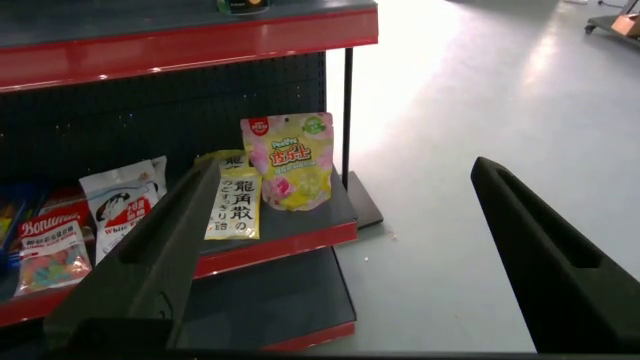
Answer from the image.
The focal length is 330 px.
> How far does the camera sit from the yellow packet at <287, 139> (cm)?
62.1
> What's the actual width across the yellow packet at <287, 139> (cm)?
15.6
> Report the depth value at the white packet at <121, 193>. Report lengths in cm.
68.1
